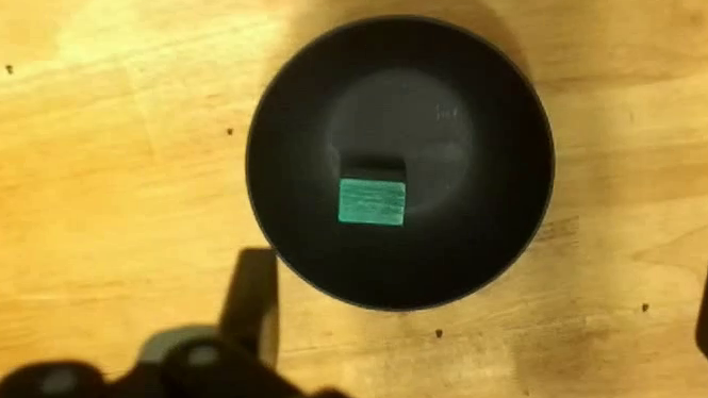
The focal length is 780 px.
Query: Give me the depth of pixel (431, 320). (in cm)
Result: Maybe 54 cm.
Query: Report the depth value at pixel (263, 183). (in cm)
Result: About 48 cm.
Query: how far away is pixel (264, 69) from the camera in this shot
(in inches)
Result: Roughly 20 in from the viewpoint.
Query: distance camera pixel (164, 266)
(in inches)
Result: About 21 in.
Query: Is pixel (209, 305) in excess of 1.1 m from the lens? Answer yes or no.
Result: no
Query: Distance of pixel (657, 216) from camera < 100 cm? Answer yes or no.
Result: yes
